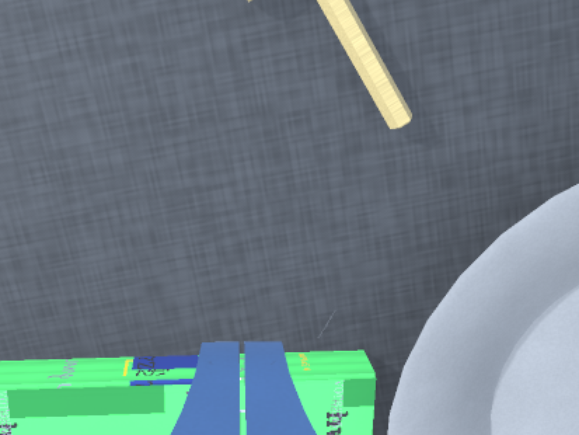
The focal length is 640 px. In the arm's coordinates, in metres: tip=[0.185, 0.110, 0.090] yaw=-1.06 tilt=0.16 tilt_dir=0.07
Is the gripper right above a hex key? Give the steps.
Hex key: pixel (334, 10)
Spot straight below the gripper: (225, 239)
Gap right in the image ≈ 0.027 m
Gap up in the image ≈ 0.058 m
Image right, in the arm's axes = (cos(yaw), sin(yaw)) = (cos(-1.06), sin(-1.06)) = (0.489, -0.872)
Image up, in the arm's axes = (-sin(yaw), cos(yaw)) = (0.872, 0.489)
Move = gap right · image right + gap up · image up = 0.027 · (0.489, -0.872) + 0.058 · (0.872, 0.489) = (0.064, 0.005) m
Goal = tip + move = (0.185, 0.110) + (0.064, 0.005) = (0.249, 0.115) m
Distance to move = √(0.064² + 0.005²) = 0.064 m
Lined up (within 0.02 m)? 0.064 ≥ 0.02, so no
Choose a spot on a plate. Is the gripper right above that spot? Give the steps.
Plate: pixel (548, 376)
Spot straight below the gripper: (225, 239)
Gap right in the image ≈ 0.093 m
Gap up in the image ≈ -0.044 m
Image right, in the arm's axes = (cos(yaw), sin(yaw)) = (cos(-1.06), sin(-1.06)) = (0.489, -0.872)
Image up, in the arm's axes = (-sin(yaw), cos(yaw)) = (0.872, 0.489)
Move = gap right · image right + gap up · image up = 0.093 · (0.489, -0.872) + (-0.044) · (0.872, 0.489) = (0.007, -0.103) m
Goal = tip + move = (0.185, 0.110) + (0.007, -0.103) = (0.192, 0.007) m
Distance to move = √(0.007² + (-0.103)²) = 0.103 m
Lined up (within 0.02 m)? 0.103 ≥ 0.02, so no
